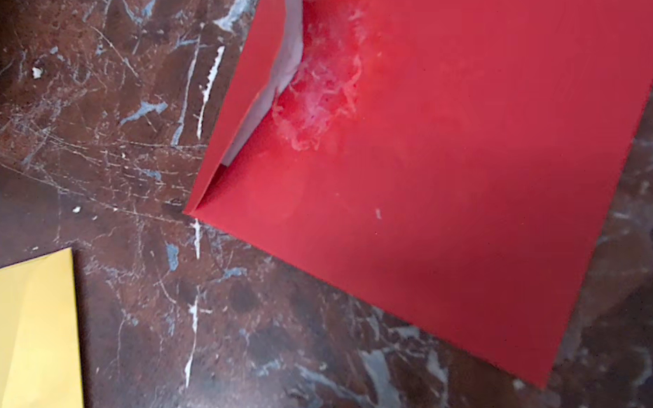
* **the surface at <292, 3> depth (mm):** 147
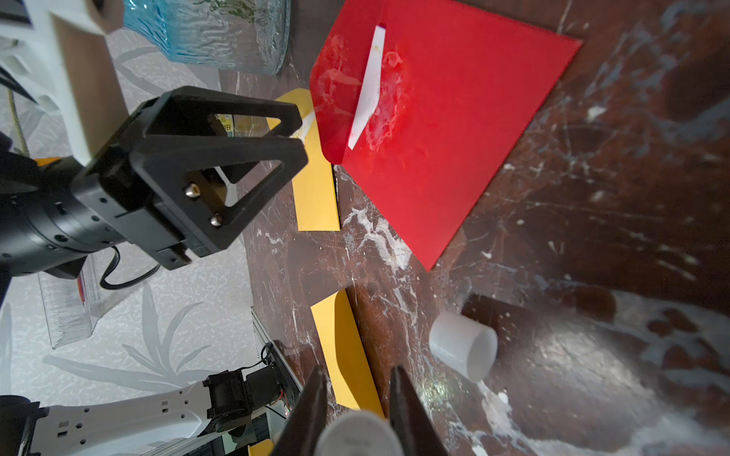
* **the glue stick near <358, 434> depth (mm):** 64
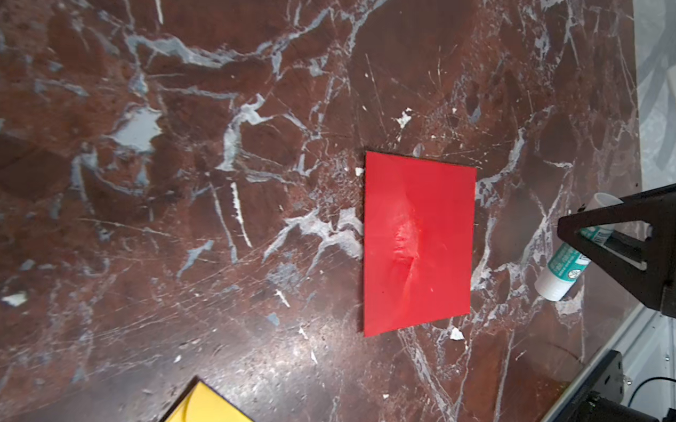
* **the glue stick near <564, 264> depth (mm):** 277
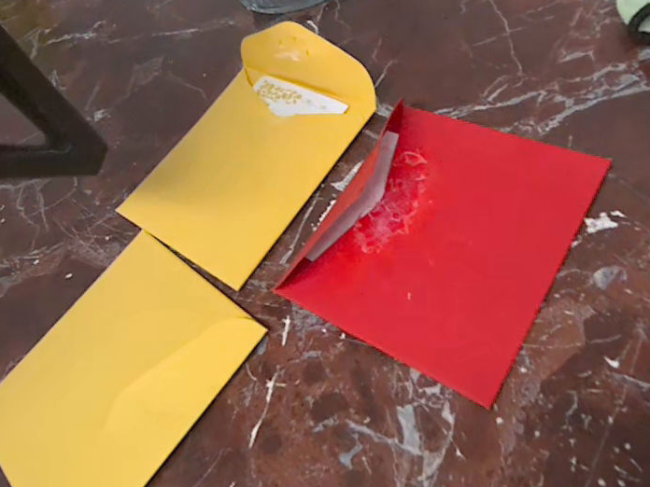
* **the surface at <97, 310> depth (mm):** 331
